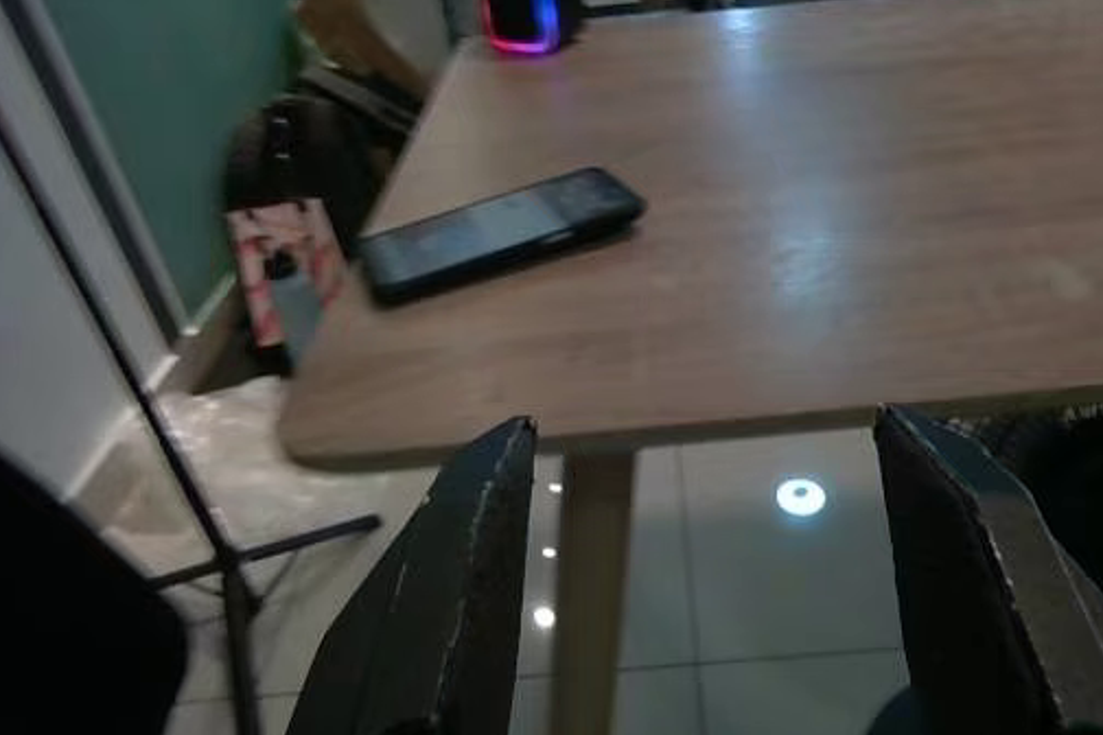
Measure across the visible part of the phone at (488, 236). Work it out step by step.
Actual span: about 14.5 cm
Opposite edges: (367, 274), (632, 191)
Span in pixels = sqrt((632 - 367)^2 + (274 - 191)^2) = 278 px
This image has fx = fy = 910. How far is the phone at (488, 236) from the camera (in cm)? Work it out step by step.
Distance = focal length * actual span / span in pixels = 910 * 14.5 / 278 = 47.5 cm
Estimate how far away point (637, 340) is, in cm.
39.5
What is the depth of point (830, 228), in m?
0.464
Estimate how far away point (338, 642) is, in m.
0.076
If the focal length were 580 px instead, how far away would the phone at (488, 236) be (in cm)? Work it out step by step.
Distance = focal length * actual span / span in pixels = 580 * 14.5 / 278 = 30.3 cm
